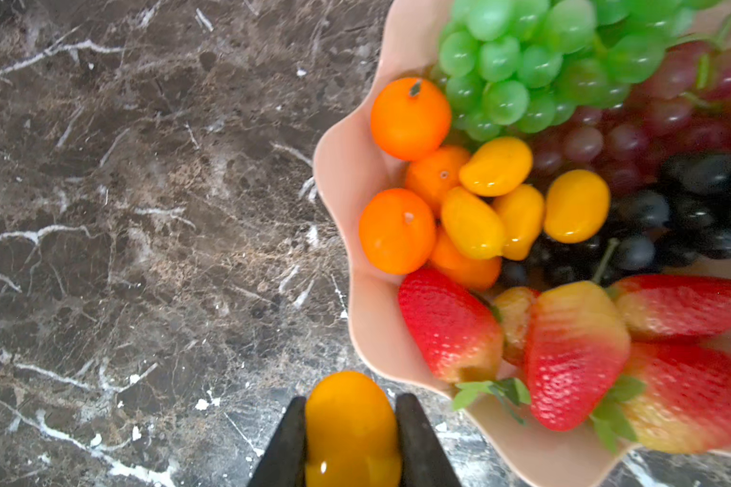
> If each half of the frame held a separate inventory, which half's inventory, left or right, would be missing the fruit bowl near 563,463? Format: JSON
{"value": "left"}
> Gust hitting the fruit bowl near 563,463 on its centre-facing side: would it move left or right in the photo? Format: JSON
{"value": "right"}
